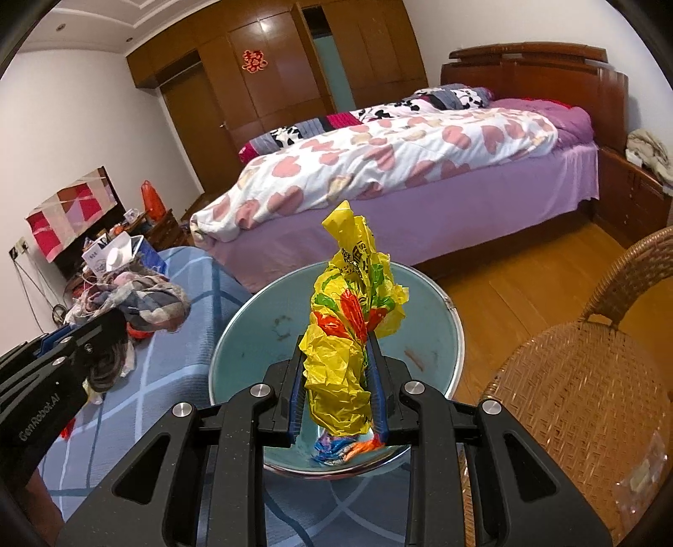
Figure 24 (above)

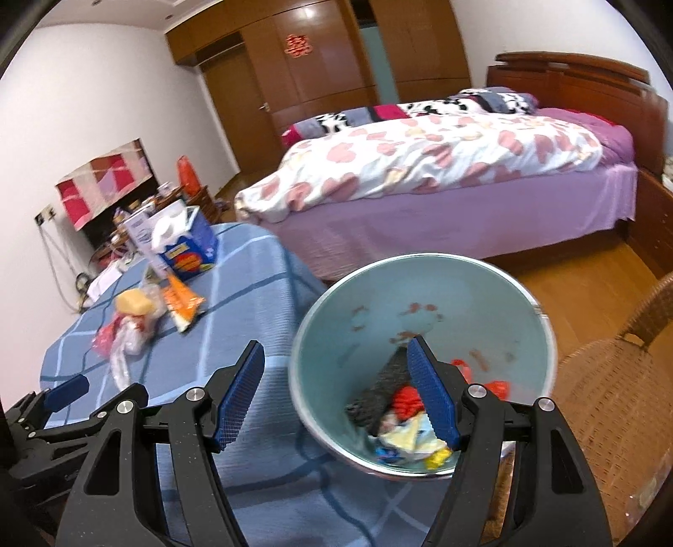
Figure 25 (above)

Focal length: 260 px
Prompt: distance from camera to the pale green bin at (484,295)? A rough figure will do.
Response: 0.24m

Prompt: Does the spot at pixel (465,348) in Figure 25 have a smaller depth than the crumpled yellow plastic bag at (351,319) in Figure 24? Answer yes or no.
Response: no

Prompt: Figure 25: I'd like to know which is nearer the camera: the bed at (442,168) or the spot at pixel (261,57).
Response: the bed at (442,168)

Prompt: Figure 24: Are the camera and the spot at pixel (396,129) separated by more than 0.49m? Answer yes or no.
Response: yes

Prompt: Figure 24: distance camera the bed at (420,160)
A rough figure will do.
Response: 0.69m

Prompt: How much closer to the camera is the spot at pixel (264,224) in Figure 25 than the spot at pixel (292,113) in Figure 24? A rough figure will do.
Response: 1.93m

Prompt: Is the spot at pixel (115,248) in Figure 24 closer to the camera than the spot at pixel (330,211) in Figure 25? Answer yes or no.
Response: yes

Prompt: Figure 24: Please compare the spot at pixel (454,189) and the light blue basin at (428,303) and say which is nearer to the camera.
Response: the light blue basin at (428,303)

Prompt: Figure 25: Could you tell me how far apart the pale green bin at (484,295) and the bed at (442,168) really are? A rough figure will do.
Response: 0.55m

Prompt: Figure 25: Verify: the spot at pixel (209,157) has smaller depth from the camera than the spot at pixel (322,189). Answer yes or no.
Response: no

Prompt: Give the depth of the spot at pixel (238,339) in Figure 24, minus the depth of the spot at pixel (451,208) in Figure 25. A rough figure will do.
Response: -0.47m

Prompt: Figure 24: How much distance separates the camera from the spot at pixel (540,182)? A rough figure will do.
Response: 0.76m

